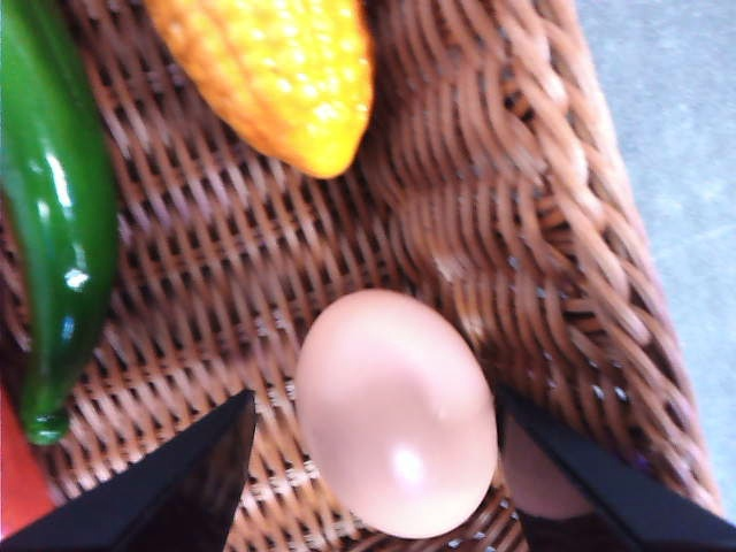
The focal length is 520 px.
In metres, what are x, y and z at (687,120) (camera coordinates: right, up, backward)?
(0.090, 0.046, -0.156)

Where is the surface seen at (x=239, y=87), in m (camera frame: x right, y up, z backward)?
(-0.028, 0.036, -0.101)

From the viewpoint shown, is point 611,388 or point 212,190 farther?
point 212,190

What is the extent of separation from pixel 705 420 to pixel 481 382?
0.329 feet

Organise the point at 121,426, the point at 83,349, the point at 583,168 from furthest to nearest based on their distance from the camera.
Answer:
the point at 121,426 > the point at 83,349 > the point at 583,168

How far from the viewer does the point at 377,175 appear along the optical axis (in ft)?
0.455

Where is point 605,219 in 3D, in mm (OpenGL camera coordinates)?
(39, 10, -92)

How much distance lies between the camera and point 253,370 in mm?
147

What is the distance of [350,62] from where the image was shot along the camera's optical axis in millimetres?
106

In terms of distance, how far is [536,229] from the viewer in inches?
3.95

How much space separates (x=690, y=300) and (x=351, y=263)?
10.6 centimetres

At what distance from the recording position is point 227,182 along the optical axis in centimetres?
14.2

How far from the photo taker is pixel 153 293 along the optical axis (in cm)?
14.2

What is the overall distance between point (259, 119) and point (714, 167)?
13.6 centimetres

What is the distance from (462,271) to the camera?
0.126 metres

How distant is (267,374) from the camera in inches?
5.79

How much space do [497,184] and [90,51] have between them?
105 mm

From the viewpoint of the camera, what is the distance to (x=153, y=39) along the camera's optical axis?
13.1 cm

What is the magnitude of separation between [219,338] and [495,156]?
89 mm

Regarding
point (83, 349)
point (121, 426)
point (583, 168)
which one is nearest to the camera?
point (583, 168)

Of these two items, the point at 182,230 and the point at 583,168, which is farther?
the point at 182,230

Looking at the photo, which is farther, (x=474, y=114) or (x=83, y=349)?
(x=83, y=349)

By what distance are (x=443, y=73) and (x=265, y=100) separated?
0.119 feet
